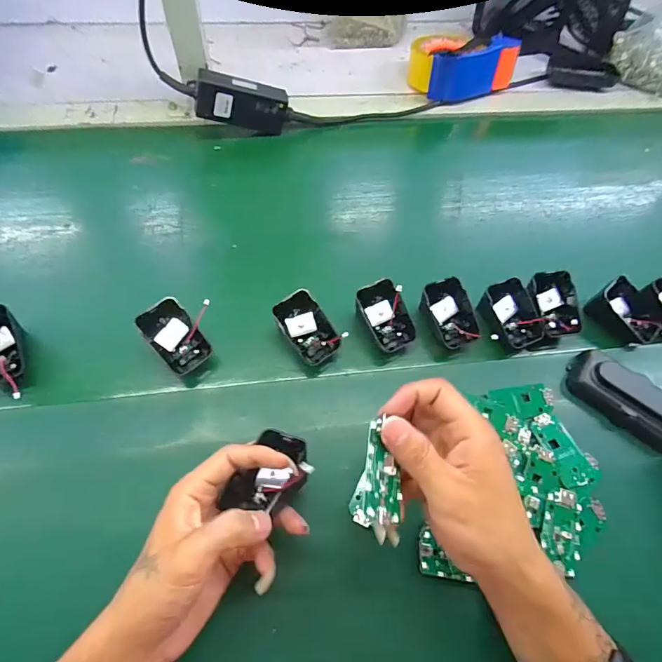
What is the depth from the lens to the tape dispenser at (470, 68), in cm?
63.0
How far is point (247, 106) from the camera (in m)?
0.530
